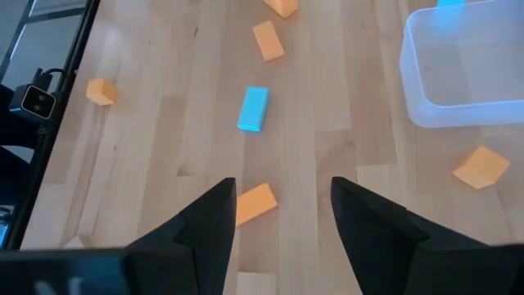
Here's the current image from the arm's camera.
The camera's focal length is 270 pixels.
<question>Suppose a robot labels objects in order along a horizontal pass, and the plain light wood block at pixel (255, 283) gets an earlier label than the orange block at pixel (481, 171). Did it start at the right or left?</question>
<answer>left</answer>
<question>If a level laser beam moves upward across the image from its bottom, which of the orange block at pixel (481, 171) or the plain light wood block at pixel (255, 283) does it cross first?</question>
<answer>the plain light wood block</answer>
<question>Suppose the picture is mirrored left-to-right. Is the orange block at pixel (481, 171) then to the left or right of the plain light wood block at pixel (255, 283)?</question>
<answer>left</answer>
